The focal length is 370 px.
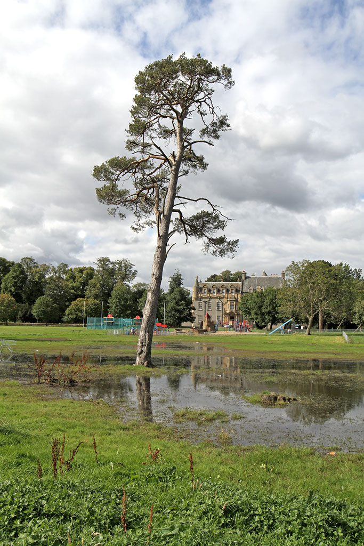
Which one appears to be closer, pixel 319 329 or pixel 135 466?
pixel 135 466

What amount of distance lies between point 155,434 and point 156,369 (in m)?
10.3

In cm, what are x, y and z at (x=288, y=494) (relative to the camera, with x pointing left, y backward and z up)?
(-130, -446, -270)

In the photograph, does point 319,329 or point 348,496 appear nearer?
point 348,496

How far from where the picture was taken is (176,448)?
6.34 meters

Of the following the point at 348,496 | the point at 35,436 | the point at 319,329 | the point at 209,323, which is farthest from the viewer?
the point at 209,323

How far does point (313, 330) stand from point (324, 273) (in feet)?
68.9

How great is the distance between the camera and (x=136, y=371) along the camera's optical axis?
16281 millimetres

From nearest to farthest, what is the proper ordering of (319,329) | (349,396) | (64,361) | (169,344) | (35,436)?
(35,436) → (349,396) → (64,361) → (169,344) → (319,329)

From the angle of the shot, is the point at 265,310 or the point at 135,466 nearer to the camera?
the point at 135,466

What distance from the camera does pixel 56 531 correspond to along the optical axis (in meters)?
3.43

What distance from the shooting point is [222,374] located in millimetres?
16578

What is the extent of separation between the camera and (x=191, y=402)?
35.1 ft

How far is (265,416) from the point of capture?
30.3ft

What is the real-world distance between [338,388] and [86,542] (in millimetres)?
12237

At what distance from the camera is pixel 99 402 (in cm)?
1018

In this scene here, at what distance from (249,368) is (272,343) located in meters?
22.5

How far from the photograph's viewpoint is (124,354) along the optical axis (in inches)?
965

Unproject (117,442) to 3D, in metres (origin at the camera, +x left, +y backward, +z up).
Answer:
(1.14, -6.46, -3.00)

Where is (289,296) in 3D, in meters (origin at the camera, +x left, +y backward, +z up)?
(-16.82, -57.47, -3.64)

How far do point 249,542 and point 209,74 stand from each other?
19187mm

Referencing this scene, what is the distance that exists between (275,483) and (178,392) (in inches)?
296

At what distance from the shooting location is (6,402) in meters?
8.94
